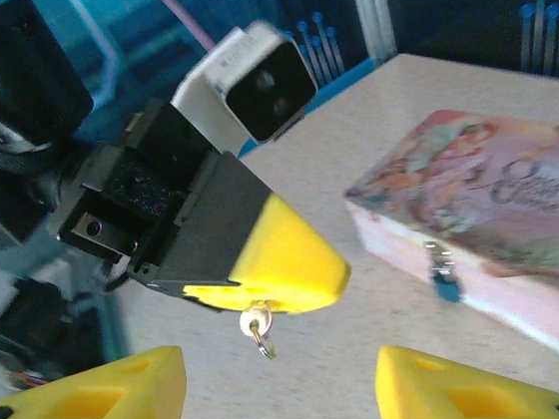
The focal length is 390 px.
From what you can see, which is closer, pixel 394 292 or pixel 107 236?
pixel 107 236

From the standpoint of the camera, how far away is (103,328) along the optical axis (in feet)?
1.77

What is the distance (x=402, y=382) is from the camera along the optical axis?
0.246ft

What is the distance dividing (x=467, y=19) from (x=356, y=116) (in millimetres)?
240

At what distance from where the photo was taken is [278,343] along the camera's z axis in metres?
0.42

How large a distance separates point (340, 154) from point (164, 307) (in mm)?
361

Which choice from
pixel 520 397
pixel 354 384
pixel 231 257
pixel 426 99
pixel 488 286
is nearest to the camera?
pixel 520 397

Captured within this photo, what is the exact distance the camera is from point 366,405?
342 mm

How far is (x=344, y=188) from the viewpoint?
1.884ft

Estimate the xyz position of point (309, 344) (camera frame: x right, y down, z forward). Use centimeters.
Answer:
(3.2, 14.2, 40.7)

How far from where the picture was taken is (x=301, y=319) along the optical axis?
0.43 meters

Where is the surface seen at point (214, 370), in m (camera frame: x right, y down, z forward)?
(-0.073, 0.179, 0.427)

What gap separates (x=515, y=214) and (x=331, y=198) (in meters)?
0.27

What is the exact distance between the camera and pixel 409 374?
0.241 ft

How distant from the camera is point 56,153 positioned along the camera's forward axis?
7.98 inches

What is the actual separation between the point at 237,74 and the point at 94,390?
138 millimetres

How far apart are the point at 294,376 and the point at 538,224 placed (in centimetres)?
25.8

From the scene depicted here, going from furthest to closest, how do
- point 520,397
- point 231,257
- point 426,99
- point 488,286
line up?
point 426,99 > point 488,286 > point 231,257 > point 520,397

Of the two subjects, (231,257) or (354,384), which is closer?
(231,257)

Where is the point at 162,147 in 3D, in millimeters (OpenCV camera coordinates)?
(-47, -25, 156)

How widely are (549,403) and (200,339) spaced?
44.5 centimetres

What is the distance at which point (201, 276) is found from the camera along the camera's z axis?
0.14 metres

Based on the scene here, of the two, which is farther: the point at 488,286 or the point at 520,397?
the point at 488,286
